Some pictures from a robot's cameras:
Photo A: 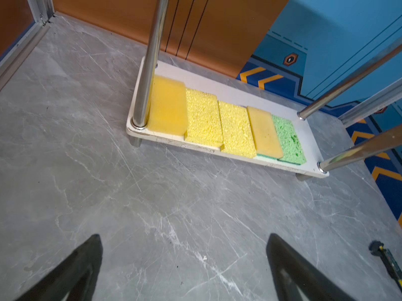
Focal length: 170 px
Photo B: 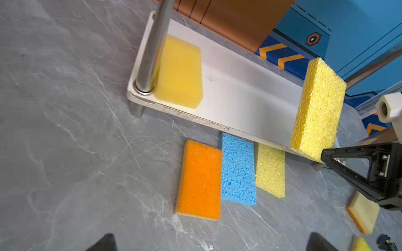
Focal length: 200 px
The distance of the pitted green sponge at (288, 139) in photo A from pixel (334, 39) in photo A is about 39 centimetres.
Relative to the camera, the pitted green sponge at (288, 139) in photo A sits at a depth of 42 centimetres.
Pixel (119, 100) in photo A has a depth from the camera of 37 centimetres.
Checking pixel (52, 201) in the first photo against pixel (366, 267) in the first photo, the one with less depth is pixel (52, 201) in the first photo.
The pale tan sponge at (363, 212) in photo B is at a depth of 47 centimetres.
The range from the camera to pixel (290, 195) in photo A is 46 centimetres.
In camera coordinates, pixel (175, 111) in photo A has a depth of 30 centimetres.
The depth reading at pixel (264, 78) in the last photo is 46 centimetres.
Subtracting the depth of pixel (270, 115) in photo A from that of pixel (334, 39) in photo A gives 13 centimetres.
